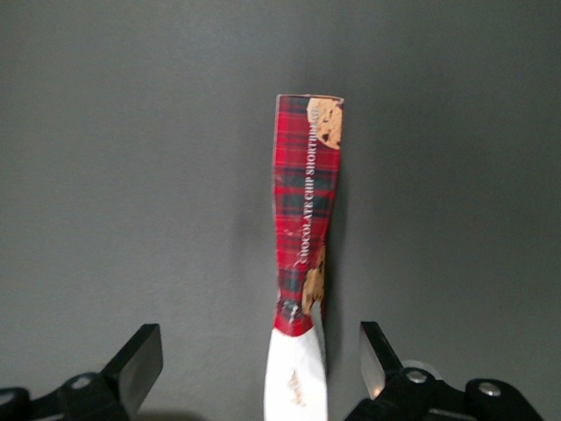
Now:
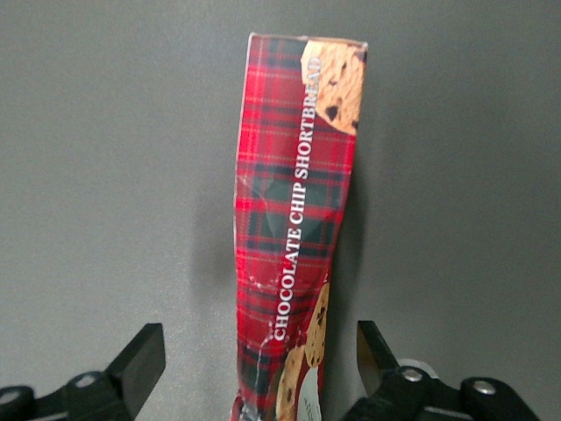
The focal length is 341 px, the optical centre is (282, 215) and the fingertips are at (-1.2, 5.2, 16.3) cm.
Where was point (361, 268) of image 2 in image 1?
[346, 232]
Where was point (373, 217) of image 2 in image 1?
[353, 194]
